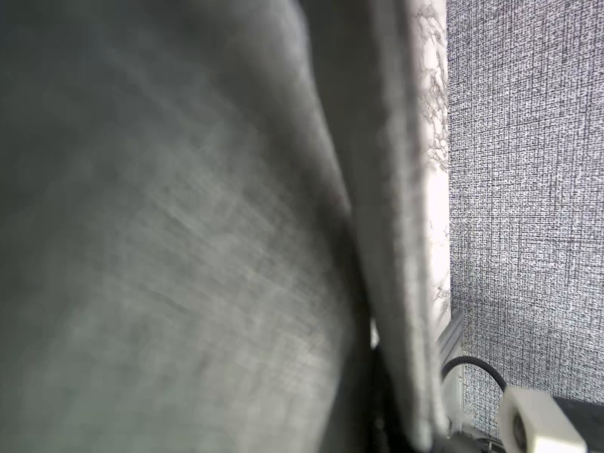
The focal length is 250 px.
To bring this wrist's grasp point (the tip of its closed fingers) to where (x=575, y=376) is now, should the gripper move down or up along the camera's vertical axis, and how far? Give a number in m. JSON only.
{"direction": "down", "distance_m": 0.201}

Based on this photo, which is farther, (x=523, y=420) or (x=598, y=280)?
(x=598, y=280)

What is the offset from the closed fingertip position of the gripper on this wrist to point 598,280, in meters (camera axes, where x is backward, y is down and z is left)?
(-0.297, 0.031, -0.481)

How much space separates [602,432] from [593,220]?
0.451m

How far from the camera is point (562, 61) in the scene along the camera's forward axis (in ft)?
1.251

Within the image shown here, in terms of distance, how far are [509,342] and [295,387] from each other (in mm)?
601

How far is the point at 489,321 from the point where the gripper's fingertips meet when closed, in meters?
0.586

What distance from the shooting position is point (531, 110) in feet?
1.362

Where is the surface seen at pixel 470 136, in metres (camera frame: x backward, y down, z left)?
(-0.481, -0.164, -0.330)

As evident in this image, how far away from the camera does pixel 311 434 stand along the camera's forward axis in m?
0.061

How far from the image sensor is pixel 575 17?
36.5cm

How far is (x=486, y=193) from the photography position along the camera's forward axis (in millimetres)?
480

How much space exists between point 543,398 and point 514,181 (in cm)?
44.5

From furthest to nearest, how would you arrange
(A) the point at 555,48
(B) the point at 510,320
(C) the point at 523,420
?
(B) the point at 510,320 > (A) the point at 555,48 > (C) the point at 523,420

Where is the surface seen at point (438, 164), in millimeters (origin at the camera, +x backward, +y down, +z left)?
(-409, -95, -226)

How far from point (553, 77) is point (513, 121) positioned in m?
0.073

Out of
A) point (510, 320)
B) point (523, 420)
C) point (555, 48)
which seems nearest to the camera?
point (523, 420)

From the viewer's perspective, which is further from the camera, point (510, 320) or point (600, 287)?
point (510, 320)

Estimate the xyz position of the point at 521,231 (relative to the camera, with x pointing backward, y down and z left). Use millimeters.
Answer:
(-450, 9, -407)

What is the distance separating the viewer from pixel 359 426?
3.90 inches

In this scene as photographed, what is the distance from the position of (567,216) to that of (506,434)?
448 millimetres

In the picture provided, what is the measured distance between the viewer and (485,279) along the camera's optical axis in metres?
0.506

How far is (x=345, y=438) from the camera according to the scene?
6.0 centimetres

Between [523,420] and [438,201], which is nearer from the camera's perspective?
[523,420]

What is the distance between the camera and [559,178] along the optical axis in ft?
1.327

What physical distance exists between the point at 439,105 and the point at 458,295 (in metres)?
0.375
